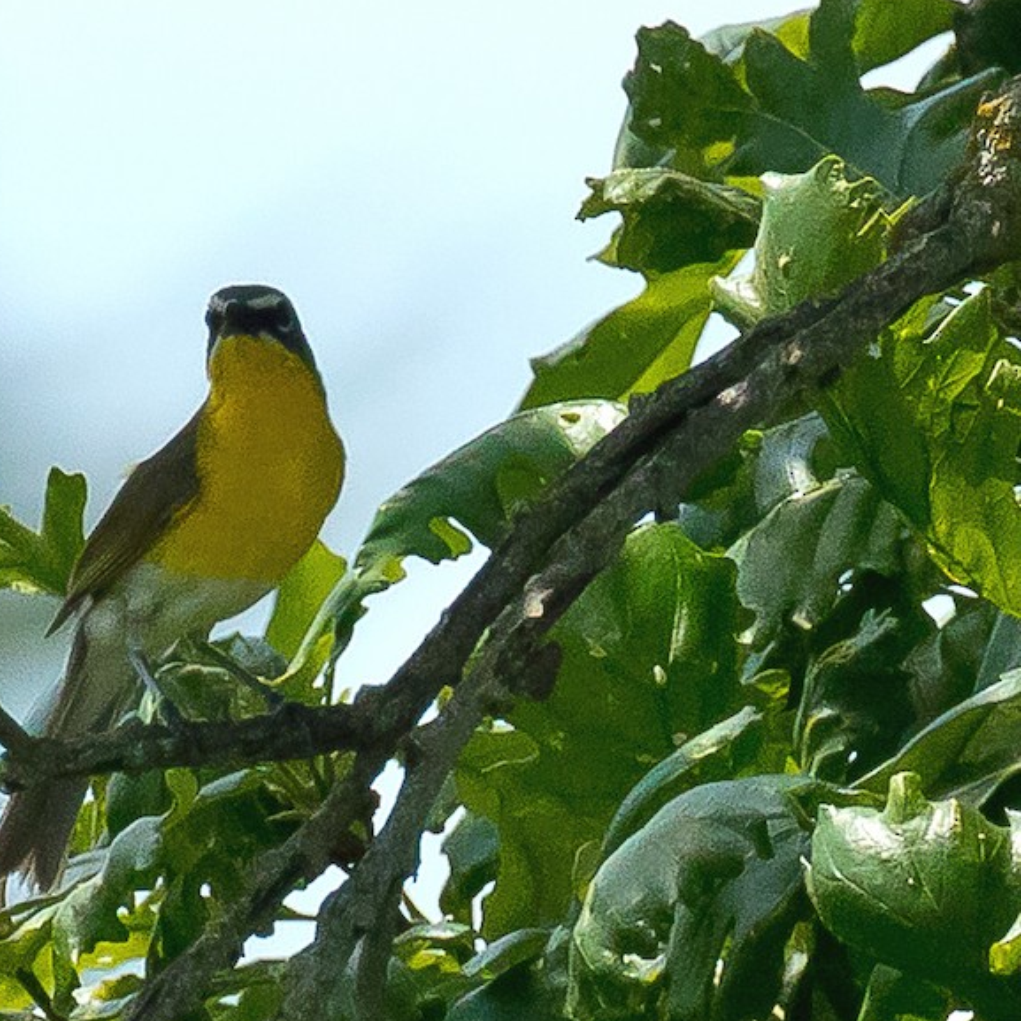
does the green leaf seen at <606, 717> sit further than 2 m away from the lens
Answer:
no
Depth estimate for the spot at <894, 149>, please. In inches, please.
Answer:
about 38.2 in
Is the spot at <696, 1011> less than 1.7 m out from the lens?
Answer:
yes
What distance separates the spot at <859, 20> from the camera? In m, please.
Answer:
about 0.998 m
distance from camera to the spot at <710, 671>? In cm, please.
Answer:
about 91.4 cm
